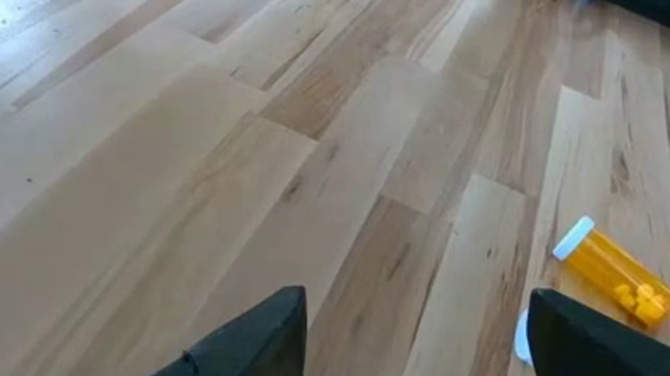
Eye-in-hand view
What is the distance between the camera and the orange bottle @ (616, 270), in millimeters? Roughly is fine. 282mm
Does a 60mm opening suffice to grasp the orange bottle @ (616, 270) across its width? yes
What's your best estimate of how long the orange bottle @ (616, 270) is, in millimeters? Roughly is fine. 64mm
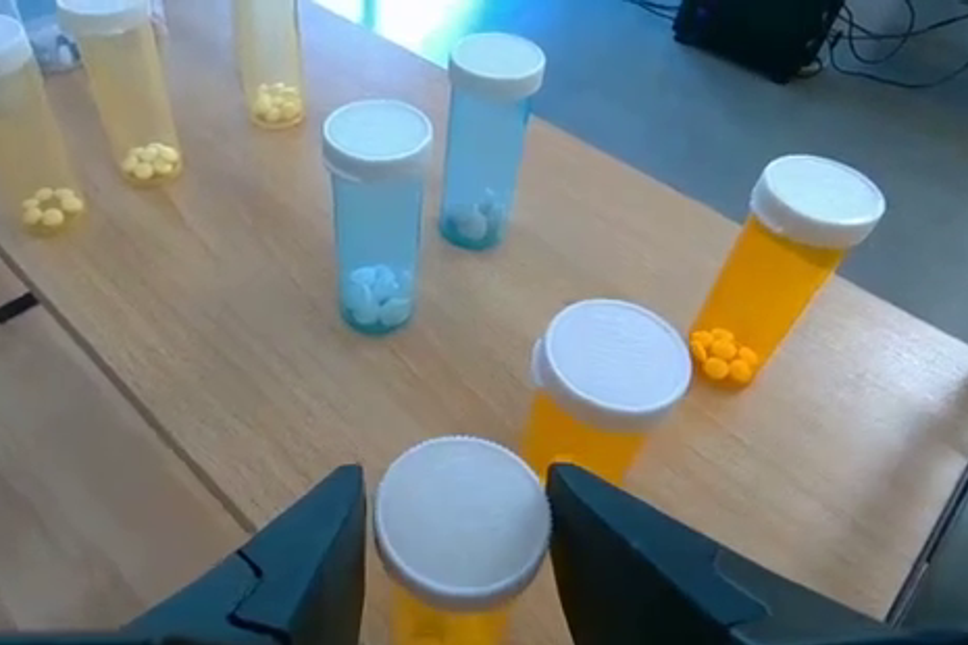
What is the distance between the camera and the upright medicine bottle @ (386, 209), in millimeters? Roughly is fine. 166mm
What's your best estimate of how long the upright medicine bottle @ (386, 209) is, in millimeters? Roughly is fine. 66mm
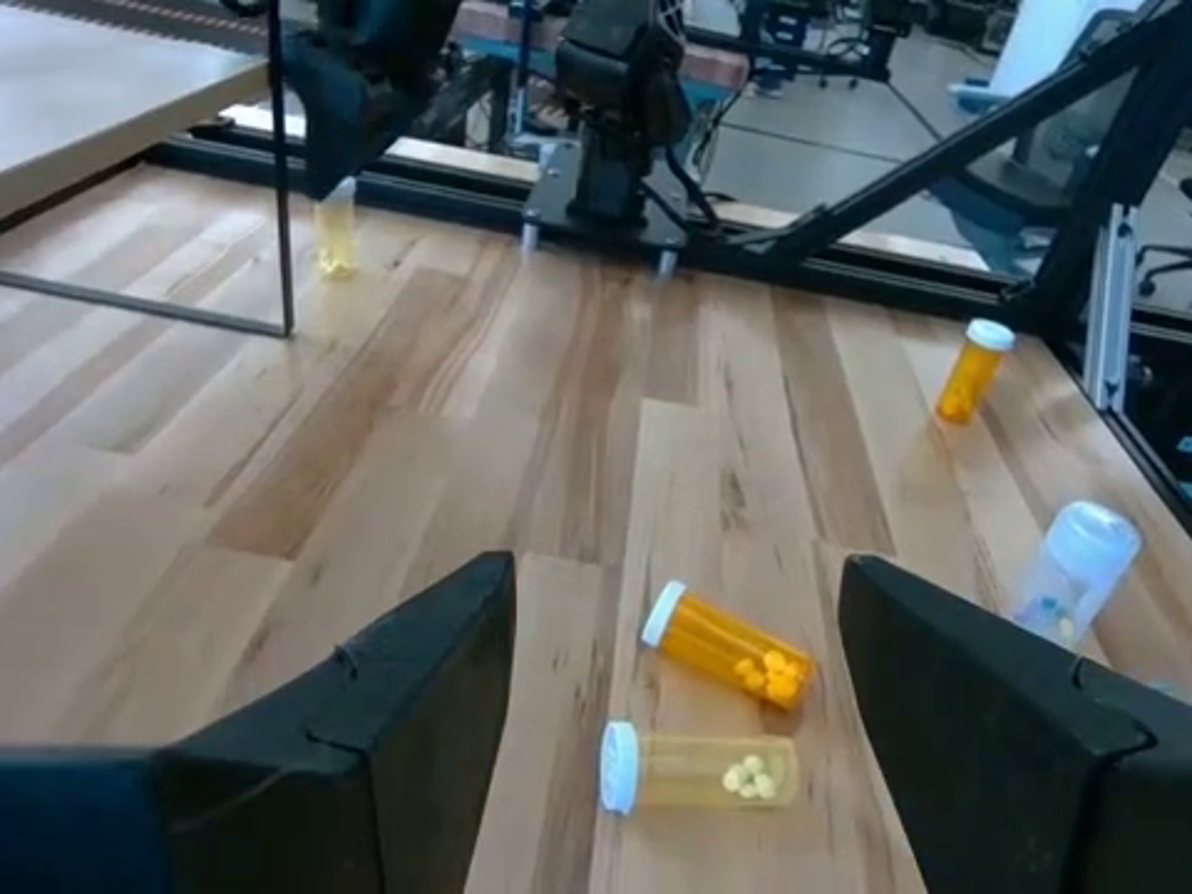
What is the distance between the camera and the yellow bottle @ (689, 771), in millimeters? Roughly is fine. 262mm
